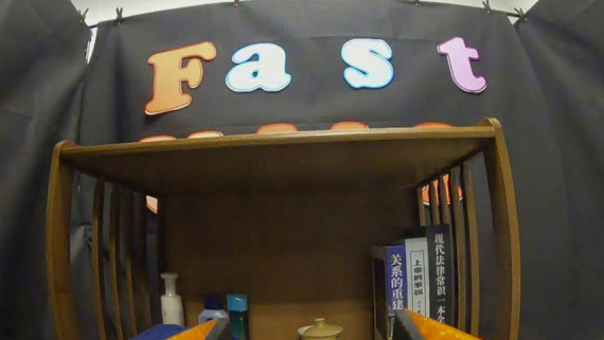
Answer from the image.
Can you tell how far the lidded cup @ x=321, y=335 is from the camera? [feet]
Somewhere near 1.8 ft.
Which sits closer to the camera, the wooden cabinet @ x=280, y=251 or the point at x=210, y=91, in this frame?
The wooden cabinet @ x=280, y=251 is closest.
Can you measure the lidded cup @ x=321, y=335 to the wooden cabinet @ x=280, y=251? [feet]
roughly 0.7 ft
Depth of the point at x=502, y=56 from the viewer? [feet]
It's 4.6 ft away.
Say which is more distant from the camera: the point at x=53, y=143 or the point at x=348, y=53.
The point at x=348, y=53 is the farther one.
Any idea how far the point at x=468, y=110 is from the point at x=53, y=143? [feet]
Estimated: 5.5 ft.
